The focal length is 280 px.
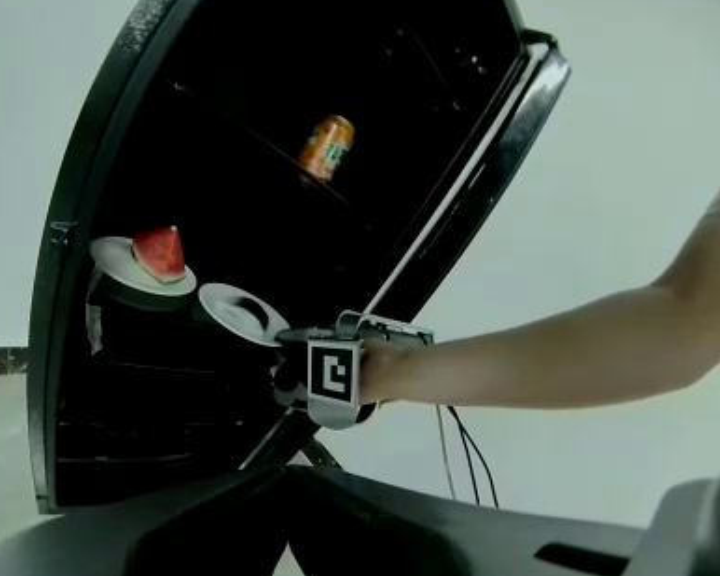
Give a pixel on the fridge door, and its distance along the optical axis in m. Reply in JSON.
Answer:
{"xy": [498, 138], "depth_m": 0.351}

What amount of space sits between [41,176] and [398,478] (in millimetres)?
1042

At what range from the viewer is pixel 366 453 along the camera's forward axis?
0.73 meters

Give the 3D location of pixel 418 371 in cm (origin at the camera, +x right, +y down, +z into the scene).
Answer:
(5.0, 6.8, 23.1)

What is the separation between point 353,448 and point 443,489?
0.27 m

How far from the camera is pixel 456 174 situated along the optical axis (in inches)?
14.29

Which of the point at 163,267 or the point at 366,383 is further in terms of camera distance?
the point at 163,267

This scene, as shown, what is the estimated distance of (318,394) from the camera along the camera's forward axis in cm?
21.7

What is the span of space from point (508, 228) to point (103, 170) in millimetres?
753

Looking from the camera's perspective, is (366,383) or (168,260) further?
(168,260)

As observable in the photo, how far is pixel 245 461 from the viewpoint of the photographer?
409 mm

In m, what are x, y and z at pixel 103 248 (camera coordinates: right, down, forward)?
(-0.305, -0.062, 0.255)

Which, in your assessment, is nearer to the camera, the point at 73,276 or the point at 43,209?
the point at 73,276

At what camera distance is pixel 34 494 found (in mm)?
159

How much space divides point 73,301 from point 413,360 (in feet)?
0.94

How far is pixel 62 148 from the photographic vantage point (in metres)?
0.27

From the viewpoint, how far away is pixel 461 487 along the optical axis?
0.63 metres

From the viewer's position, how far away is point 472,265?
2.289 ft
